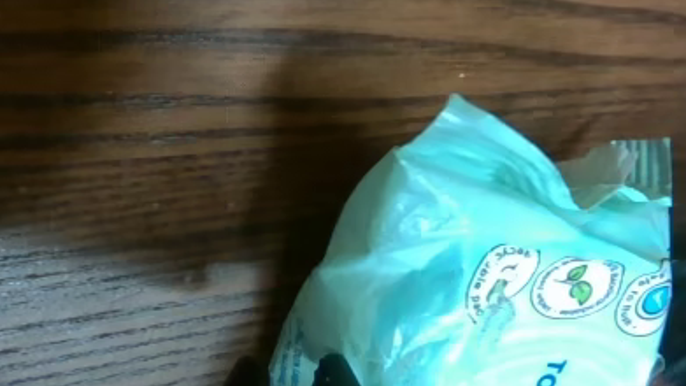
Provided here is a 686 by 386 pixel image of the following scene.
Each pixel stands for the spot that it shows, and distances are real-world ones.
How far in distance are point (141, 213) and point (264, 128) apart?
0.025 meters

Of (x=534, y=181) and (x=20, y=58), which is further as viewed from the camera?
(x=534, y=181)

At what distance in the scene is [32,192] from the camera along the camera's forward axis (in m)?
0.082

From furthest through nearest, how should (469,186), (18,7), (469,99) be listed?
(469,99)
(469,186)
(18,7)

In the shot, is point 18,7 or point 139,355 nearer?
point 18,7

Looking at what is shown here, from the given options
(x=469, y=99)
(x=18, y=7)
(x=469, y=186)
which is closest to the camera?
(x=18, y=7)

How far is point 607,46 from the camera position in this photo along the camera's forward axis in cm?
12.1

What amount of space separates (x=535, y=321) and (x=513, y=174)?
0.081 feet

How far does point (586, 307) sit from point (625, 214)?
1.7cm

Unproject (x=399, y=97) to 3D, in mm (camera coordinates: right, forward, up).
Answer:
(10, 104, 17)

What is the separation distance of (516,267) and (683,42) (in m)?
0.074

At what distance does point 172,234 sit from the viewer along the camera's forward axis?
0.097 m

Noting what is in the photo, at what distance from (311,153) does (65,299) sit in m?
0.049

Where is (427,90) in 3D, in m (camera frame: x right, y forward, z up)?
(0.015, 0.106, 0.019)

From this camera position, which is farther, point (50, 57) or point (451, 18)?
point (451, 18)

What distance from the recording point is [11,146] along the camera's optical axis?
7.7 cm

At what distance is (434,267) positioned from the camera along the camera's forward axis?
0.092 m

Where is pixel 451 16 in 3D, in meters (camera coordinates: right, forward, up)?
(0.019, 0.101, 0.031)

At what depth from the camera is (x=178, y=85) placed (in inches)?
3.32

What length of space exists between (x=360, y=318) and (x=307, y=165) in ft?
0.093

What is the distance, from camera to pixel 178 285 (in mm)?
102

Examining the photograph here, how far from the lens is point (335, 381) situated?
3.24 inches

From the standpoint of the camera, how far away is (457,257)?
0.092m
